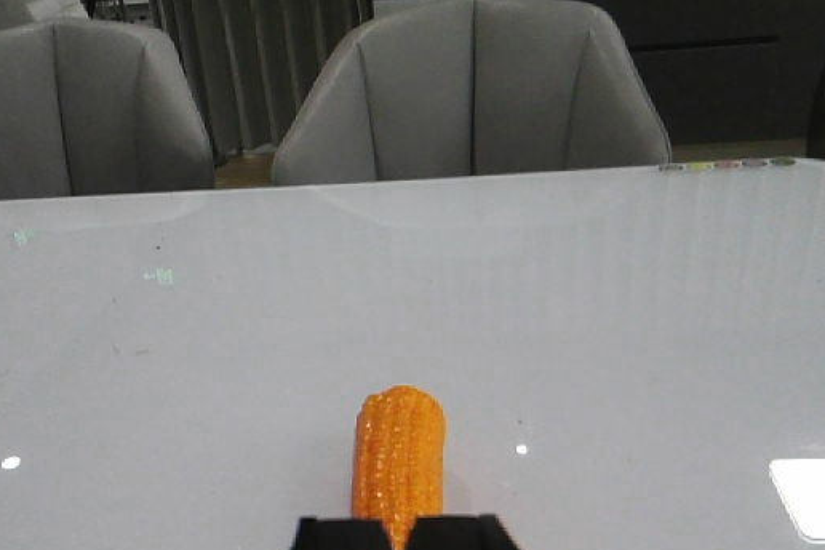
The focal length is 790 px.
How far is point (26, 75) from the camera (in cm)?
118.6
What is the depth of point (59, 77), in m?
1.20
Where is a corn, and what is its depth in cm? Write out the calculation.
Pixel: (400, 448)
Edges: (354, 474), (443, 479)
Span in the image = √((443 - 354)² + (479 - 474)²) = 89 px
Actual span ≈ 4.2 cm
Distance from the camera = focal length × actual span / span in the image = 790 × 4.2 / 89 = 37.3 cm
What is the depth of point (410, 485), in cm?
34.8
